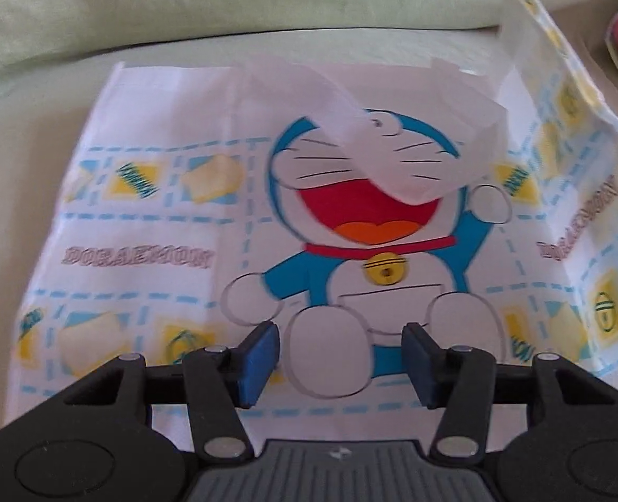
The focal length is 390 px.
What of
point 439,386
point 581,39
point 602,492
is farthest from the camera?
point 581,39

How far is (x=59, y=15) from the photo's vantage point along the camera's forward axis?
29.4 centimetres

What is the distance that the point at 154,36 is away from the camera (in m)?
0.37

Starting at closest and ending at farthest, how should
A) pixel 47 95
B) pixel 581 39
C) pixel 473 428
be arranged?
pixel 473 428
pixel 47 95
pixel 581 39

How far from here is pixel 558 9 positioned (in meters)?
0.41

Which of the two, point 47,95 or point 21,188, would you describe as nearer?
point 21,188

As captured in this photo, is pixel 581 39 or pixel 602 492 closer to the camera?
pixel 602 492

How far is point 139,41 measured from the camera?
37.5 centimetres

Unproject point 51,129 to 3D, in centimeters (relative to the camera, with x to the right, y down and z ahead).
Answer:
(-24.3, -10.9, 29.8)

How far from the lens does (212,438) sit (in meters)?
0.07

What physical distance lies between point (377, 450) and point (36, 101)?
451mm

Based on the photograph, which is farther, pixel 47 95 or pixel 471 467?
pixel 47 95

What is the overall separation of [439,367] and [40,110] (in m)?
0.42

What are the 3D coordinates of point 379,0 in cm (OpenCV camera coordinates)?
(7.8, -29.8, 39.5)

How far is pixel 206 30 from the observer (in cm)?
38.7

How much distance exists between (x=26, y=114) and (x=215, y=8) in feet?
0.77

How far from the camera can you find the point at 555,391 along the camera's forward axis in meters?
0.07

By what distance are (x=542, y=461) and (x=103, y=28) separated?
48.0 cm

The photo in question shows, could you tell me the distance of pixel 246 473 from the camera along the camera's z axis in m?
0.06

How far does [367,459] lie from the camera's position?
0.06 m

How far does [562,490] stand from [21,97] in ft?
1.70

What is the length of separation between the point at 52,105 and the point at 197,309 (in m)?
0.31

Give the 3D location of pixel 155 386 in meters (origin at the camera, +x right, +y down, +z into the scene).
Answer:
(-0.039, 0.034, 0.090)
